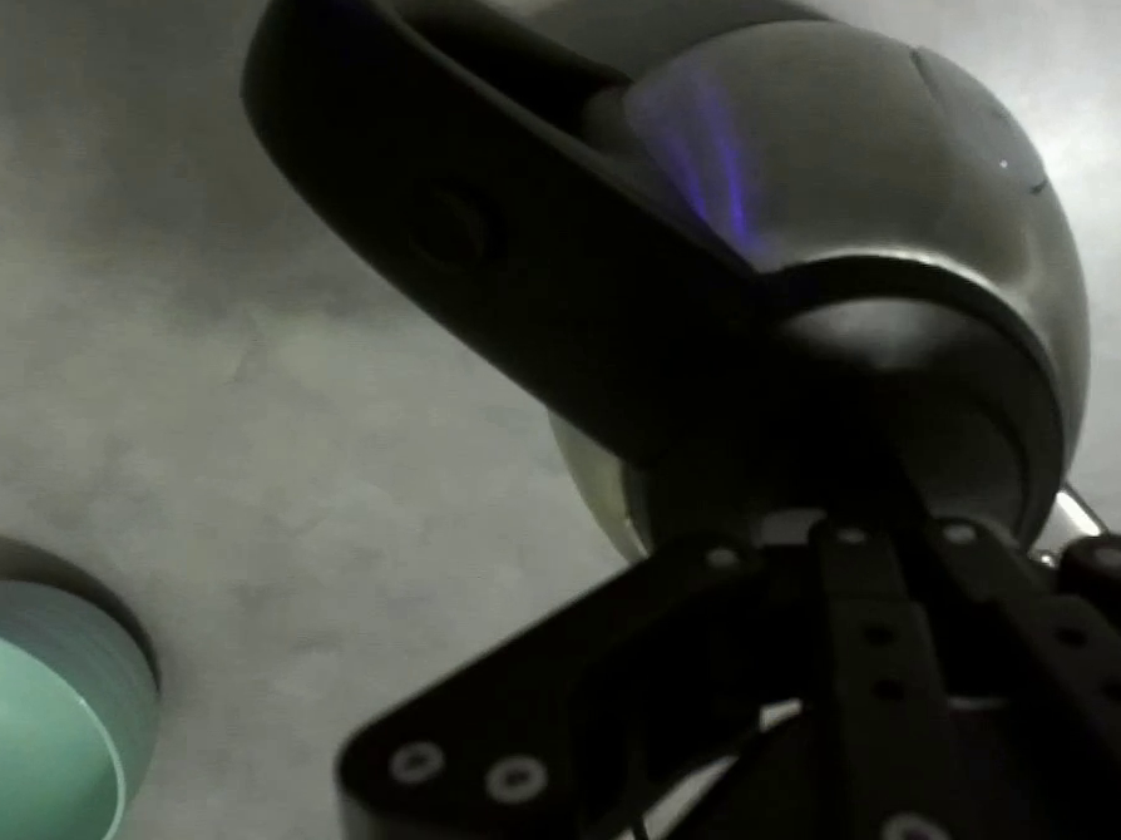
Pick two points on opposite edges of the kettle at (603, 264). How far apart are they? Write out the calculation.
Actual span: about 13.9 cm
Opposite edges: (329, 224), (1088, 336)
Apparent span = sqrt((1088 - 329)^2 + (336 - 224)^2) = 767 px
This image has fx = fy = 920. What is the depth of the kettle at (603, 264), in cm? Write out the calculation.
Distance = focal length * actual span / apparent span = 920 * 13.9 / 767 = 16.7 cm
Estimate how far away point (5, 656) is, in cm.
46.2
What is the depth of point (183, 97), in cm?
37.0
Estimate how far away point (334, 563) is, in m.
0.447
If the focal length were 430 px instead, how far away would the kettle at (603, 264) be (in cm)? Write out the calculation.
Distance = focal length * actual span / apparent span = 430 * 13.9 / 767 = 7.8 cm
